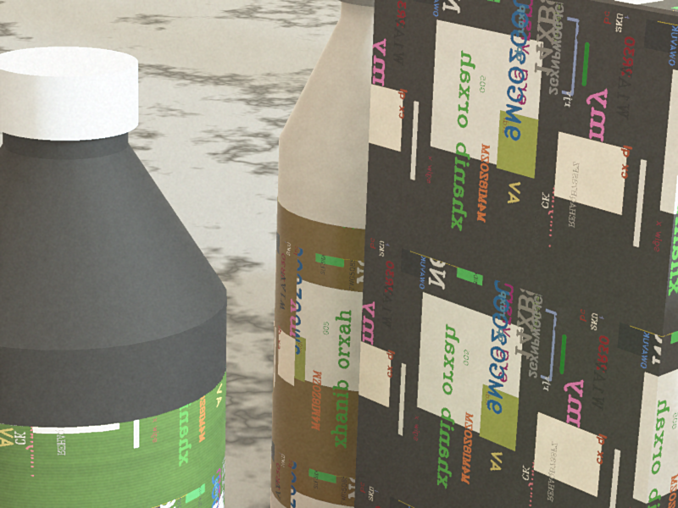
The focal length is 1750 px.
Relative to the camera, the spot at 625,179 sits at a depth of 15 in.
Measured from the camera, the spot at 116,40 is 49 in away.
Between the spot at 229,89 and the spot at 82,466, the nearer to the camera turns out to be the spot at 82,466.
The picture puts the spot at 297,212 at a depth of 19 in.
In this image, the depth of the spot at 44,361 is roughly 14 in.
The range from the camera to the spot at 571,252 is 16 in.
